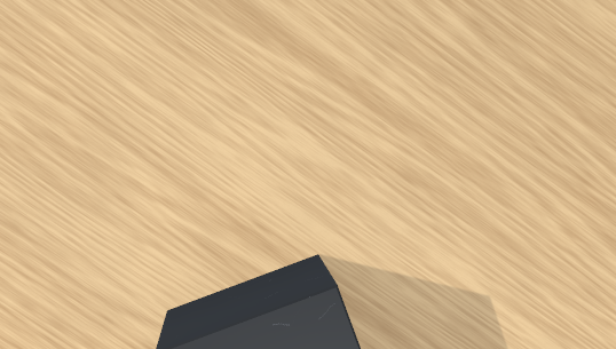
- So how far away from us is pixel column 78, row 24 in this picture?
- 321mm
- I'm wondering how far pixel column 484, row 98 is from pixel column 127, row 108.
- 159mm
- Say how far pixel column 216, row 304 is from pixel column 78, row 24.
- 136mm
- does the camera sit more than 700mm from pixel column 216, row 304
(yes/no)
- no
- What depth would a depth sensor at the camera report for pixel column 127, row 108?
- 327mm
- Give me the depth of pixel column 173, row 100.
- 328mm
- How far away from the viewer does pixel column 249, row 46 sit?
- 330mm
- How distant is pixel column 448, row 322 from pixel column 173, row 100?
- 161mm
